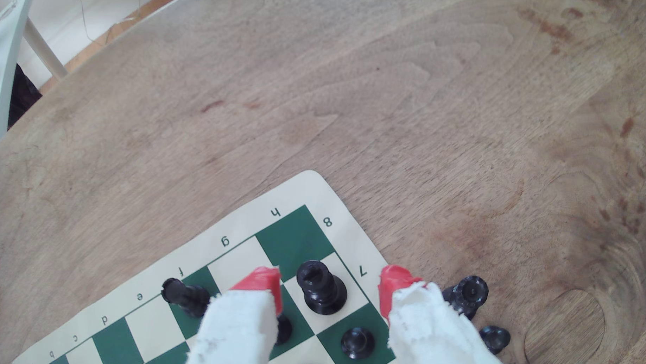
Tell me the distance from the viewpoint to pixel <520, 33>. Measure in mm. Reply in plain English. Answer: Looking through the camera, pixel <520, 33> is about 332 mm away.
Guess how far the roll-up green-and-cream board at <227, 228> is from the lens. Measure in mm. Reply in plain English. Answer: From where the picture was taken, the roll-up green-and-cream board at <227, 228> is about 279 mm away.
In terms of depth, which comes first from the camera: the pale wooden bench at <351, 103> or the black flat-topped rook at <185, 295>? Reply in plain English. Answer: Out of the pale wooden bench at <351, 103> and the black flat-topped rook at <185, 295>, closest to the camera is the black flat-topped rook.
The ringed crown at <468, 293>: more than 100 mm from the lens or not? Answer: Yes
Has pixel <303, 59> got more than 800 mm of space between it and the camera? Answer: No
